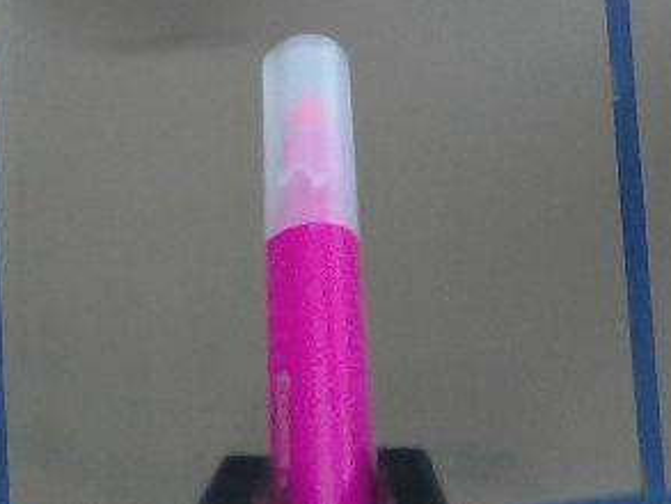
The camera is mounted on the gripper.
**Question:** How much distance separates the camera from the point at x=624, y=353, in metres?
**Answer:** 0.416 m

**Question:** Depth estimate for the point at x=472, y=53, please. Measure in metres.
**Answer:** 0.392 m

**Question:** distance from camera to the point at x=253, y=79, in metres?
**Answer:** 0.367 m

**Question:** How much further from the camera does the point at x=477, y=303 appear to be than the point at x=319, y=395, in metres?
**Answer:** 0.241 m

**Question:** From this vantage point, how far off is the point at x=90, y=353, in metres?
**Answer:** 0.354 m

